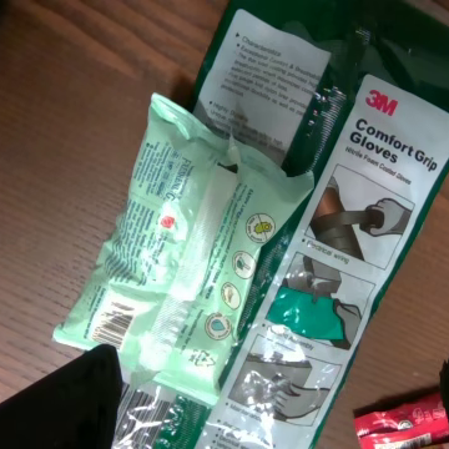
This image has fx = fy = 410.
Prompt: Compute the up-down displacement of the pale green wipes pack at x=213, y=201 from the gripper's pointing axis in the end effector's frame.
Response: 0.4 cm up

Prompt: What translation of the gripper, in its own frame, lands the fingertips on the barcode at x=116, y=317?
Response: 7.4 cm to the left / 4.8 cm down / 7.8 cm forward

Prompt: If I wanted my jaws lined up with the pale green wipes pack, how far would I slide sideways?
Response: 2.7 cm to the left

